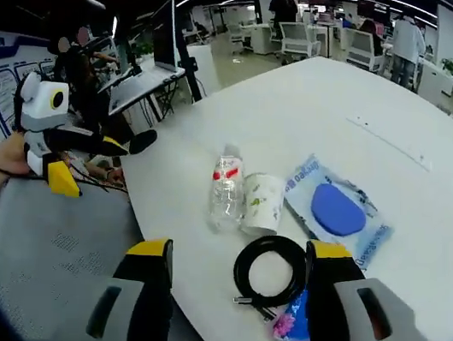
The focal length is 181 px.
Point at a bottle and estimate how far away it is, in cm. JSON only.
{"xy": [226, 190], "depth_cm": 27.8}
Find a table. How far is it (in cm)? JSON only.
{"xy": [366, 100], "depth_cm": 49.0}
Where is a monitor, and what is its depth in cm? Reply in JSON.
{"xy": [165, 36], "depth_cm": 44.4}
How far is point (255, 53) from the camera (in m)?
3.86
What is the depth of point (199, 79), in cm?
191.0
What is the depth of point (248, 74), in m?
2.79
